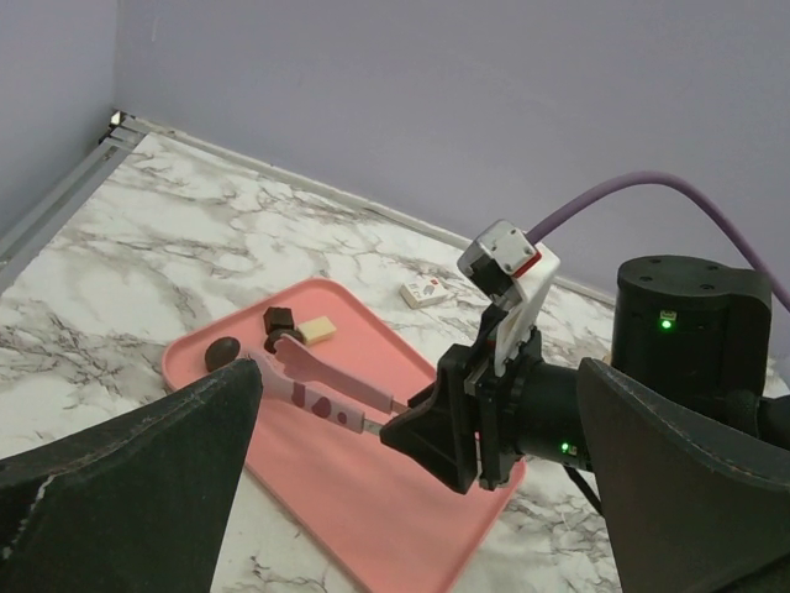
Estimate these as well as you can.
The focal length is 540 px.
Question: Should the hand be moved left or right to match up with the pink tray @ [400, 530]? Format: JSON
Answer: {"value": "left"}

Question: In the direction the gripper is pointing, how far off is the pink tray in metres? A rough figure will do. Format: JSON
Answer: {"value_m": 0.06}

